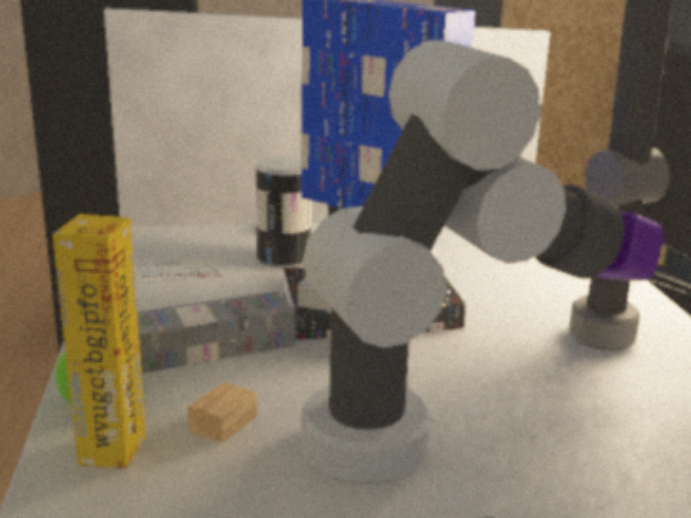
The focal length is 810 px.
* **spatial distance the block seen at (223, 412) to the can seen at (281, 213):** 36 cm
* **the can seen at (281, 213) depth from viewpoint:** 96 cm
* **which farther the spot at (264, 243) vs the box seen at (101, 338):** the spot at (264, 243)
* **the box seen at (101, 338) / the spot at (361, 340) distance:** 18 cm
